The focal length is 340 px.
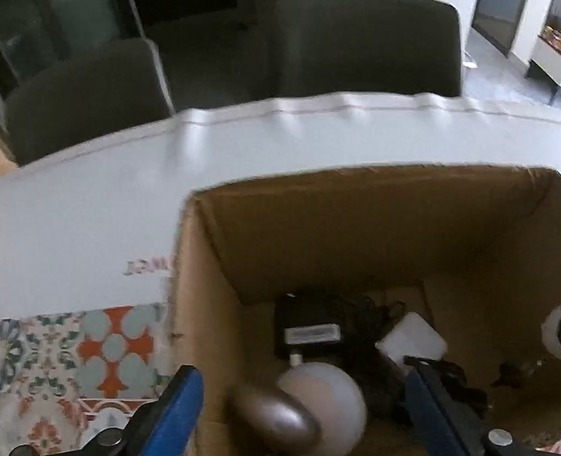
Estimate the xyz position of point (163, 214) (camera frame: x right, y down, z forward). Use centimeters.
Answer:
(-13.2, -1.8, 37.0)

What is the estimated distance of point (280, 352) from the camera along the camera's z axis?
0.766 ft

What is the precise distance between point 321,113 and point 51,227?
0.40 m

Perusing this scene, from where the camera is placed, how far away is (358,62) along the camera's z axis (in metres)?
0.58

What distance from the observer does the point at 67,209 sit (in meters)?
0.40

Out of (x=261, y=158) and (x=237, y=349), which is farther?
(x=261, y=158)

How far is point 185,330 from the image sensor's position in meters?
0.13

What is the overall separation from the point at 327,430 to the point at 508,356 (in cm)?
17.5

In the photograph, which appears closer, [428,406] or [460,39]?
[428,406]

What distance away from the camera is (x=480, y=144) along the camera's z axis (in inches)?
15.76

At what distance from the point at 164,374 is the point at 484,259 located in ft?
0.97

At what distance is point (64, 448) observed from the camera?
22.6 centimetres

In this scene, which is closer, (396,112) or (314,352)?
(314,352)

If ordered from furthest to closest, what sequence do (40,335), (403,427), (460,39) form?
(460,39), (40,335), (403,427)

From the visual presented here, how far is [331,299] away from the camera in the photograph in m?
0.25

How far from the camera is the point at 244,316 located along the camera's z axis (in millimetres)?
276

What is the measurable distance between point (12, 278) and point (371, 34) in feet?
2.29

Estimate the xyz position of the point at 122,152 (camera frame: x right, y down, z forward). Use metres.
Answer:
(-0.230, -0.116, 0.451)

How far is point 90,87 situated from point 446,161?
0.55 metres

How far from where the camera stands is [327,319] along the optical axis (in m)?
0.24

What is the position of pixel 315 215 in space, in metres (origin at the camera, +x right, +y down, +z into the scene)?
(0.020, -0.008, 0.193)

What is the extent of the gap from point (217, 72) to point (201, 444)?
85.53 inches

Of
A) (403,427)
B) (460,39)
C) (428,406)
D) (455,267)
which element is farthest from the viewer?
(460,39)
